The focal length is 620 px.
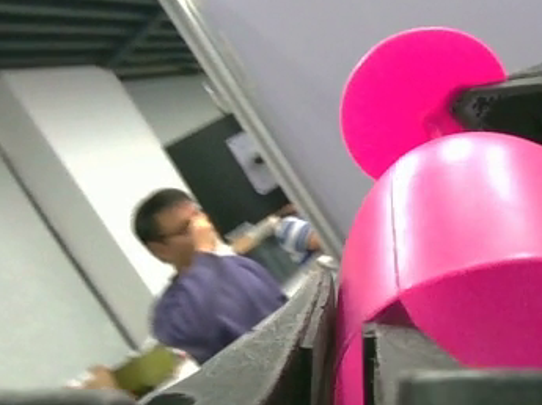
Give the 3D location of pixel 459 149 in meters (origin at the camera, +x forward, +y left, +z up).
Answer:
(0.141, -0.044, 0.012)

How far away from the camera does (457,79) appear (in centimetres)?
24.3

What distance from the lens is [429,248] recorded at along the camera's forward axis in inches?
4.25

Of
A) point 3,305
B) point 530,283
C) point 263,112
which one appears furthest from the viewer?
point 3,305

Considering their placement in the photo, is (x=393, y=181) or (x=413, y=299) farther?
(x=393, y=181)

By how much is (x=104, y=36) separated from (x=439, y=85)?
167.95 inches

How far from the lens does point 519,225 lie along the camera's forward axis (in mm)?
105

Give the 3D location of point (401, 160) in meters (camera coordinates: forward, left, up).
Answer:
(0.153, -0.033, 0.010)

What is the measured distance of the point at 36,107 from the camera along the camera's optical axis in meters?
3.825

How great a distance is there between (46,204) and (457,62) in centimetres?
390.7

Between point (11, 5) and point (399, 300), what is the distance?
371.1 cm

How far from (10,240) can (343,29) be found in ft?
10.418

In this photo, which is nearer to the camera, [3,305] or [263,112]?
[263,112]

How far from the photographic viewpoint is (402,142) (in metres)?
0.254

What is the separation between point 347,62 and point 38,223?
327.8cm

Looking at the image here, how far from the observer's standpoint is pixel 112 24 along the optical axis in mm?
4148

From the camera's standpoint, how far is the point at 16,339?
3364 millimetres

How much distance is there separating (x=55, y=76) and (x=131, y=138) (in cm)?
57.3

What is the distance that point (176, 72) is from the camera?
5.040 m

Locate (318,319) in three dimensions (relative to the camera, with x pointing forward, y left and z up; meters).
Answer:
(0.108, -0.008, -0.021)

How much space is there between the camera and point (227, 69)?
0.934 meters

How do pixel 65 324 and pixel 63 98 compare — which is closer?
pixel 65 324

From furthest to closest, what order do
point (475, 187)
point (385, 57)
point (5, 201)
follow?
point (5, 201)
point (385, 57)
point (475, 187)
